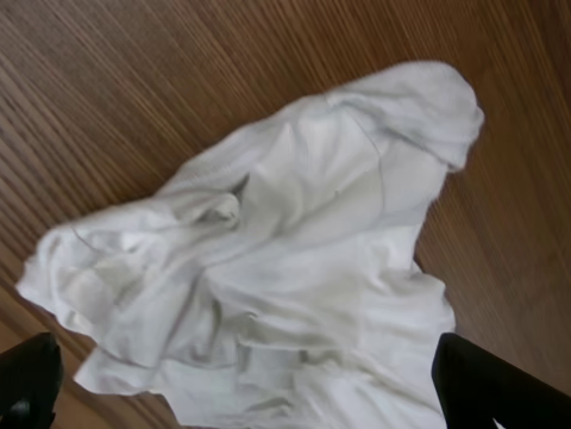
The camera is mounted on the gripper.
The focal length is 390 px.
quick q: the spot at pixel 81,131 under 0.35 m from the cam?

Yes.

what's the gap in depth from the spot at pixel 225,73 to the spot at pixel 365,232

Around 0.047 m deeper.

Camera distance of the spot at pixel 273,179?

It's roughly 0.222 m from the lens.

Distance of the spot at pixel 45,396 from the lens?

The camera is 0.084 m from the spot at pixel 45,396.

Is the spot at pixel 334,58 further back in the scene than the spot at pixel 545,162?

No.

